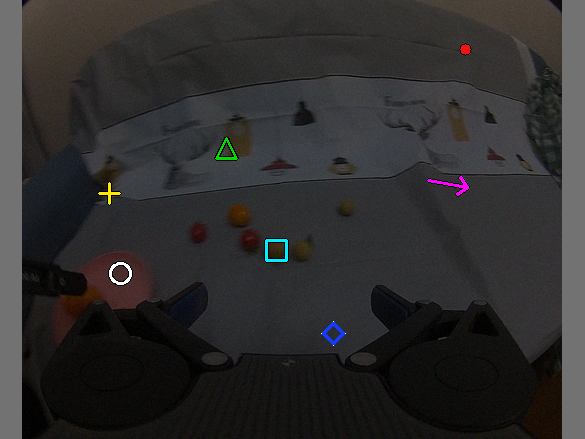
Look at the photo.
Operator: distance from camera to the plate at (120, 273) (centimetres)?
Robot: roughly 33.5cm
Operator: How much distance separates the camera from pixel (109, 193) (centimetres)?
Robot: roughly 54.9cm
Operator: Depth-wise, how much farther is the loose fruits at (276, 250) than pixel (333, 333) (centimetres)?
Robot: roughly 8.5cm
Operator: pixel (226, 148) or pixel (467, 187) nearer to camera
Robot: pixel (467, 187)
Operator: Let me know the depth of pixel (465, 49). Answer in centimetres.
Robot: roughly 50.8cm
